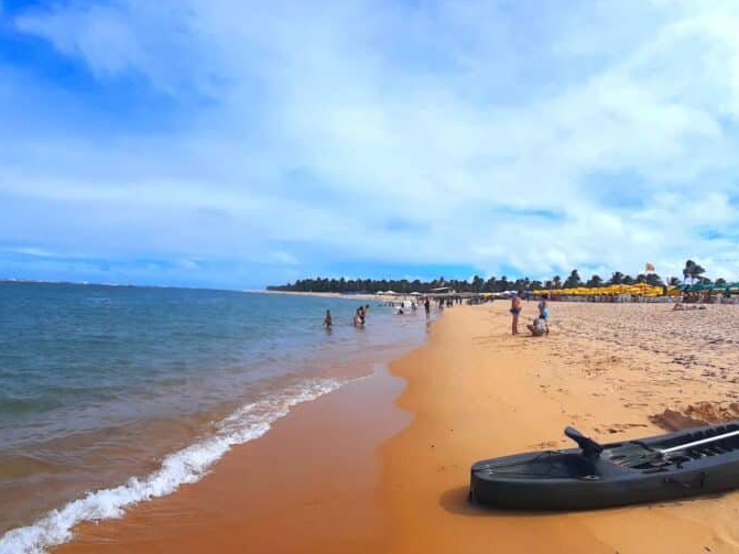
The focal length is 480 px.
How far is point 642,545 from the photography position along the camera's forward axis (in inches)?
154

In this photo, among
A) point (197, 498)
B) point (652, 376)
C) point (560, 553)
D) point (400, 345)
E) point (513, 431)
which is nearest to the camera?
point (560, 553)

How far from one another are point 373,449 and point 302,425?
1.93 meters

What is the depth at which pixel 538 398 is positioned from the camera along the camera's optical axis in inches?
358

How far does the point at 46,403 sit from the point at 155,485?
18.3ft

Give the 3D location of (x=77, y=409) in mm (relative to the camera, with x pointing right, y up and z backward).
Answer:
(-5751, -2645, -9676)

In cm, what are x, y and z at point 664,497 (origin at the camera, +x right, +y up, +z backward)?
(293, -219, -453)

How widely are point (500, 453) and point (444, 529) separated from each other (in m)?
2.05

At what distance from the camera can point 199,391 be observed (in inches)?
451

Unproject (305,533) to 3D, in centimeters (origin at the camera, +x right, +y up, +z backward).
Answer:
(-63, -257, -472)

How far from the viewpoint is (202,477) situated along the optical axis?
250 inches

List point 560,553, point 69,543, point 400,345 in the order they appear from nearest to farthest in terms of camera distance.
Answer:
1. point 560,553
2. point 69,543
3. point 400,345

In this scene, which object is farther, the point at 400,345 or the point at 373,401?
the point at 400,345

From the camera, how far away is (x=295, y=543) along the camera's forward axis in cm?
453

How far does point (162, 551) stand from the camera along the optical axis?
4546 millimetres

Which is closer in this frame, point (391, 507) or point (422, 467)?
point (391, 507)

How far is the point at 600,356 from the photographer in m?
12.8

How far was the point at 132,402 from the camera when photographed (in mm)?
10286

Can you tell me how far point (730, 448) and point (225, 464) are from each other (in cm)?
642

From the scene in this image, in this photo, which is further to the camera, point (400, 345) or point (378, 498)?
point (400, 345)

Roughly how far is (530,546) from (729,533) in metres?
1.73

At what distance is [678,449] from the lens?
198 inches

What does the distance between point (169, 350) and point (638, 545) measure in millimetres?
17258
